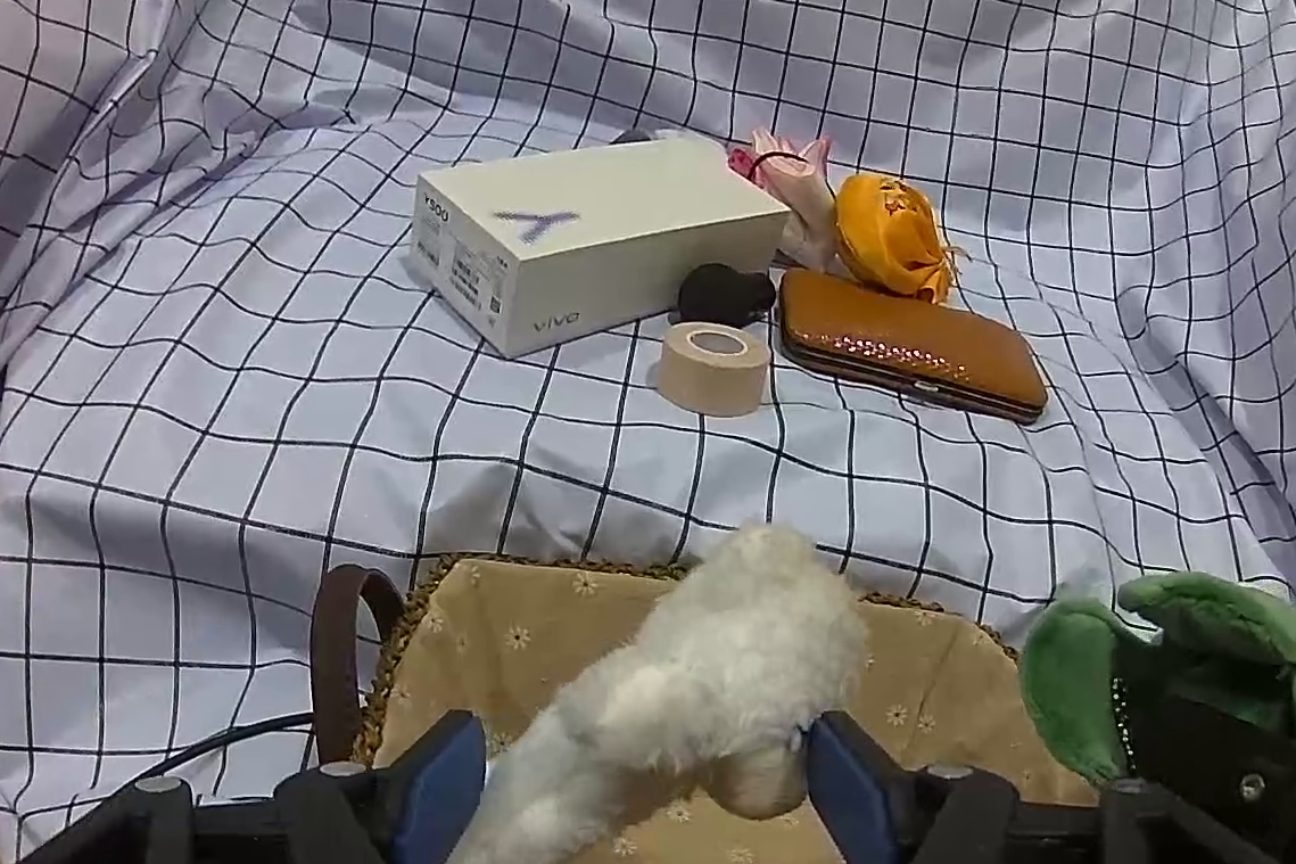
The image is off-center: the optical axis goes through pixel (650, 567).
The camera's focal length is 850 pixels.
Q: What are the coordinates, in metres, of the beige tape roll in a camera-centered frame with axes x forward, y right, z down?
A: [0.357, 0.025, -0.070]
